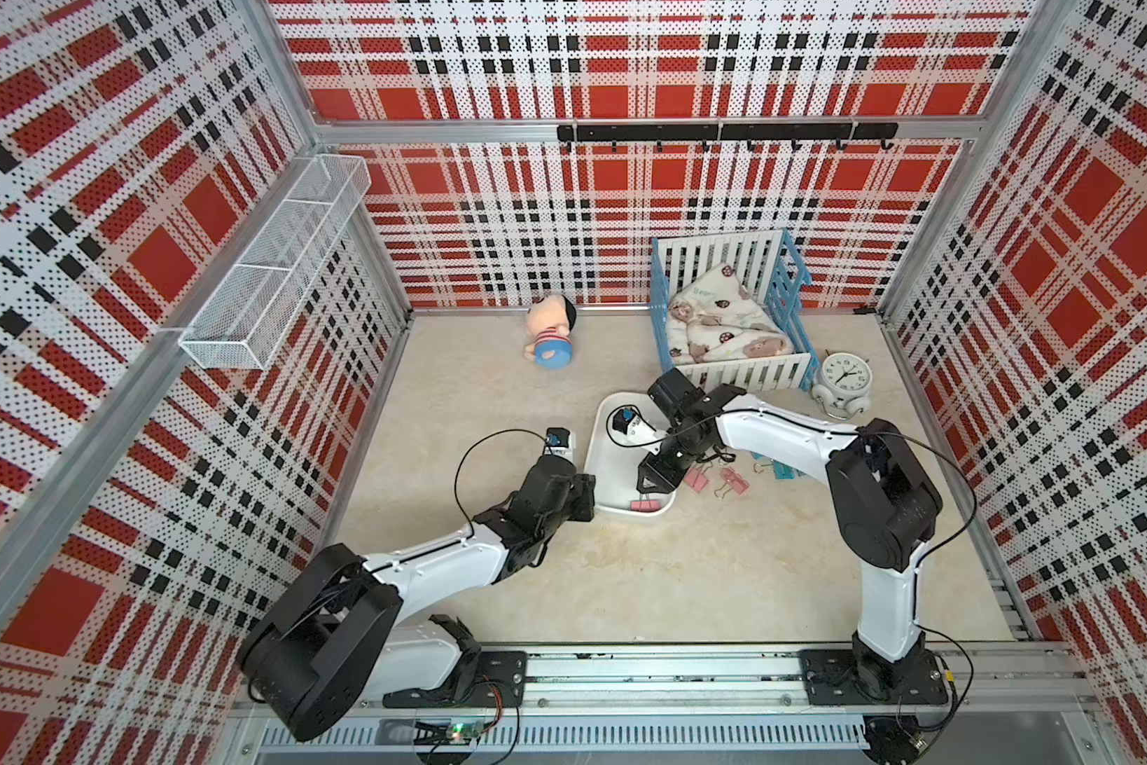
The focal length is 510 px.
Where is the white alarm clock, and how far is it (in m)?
(845, 384), 1.047 m
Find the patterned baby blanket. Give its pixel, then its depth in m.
(713, 319), 1.192 m
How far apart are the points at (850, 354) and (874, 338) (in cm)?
15.9
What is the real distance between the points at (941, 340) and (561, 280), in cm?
85.2
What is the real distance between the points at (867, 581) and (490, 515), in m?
0.462
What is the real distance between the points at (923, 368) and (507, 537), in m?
0.986
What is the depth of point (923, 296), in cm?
114.8
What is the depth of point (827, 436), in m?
0.555
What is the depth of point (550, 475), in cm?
67.6
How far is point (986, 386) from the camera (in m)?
0.951
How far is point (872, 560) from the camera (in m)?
0.530
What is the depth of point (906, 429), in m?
0.530
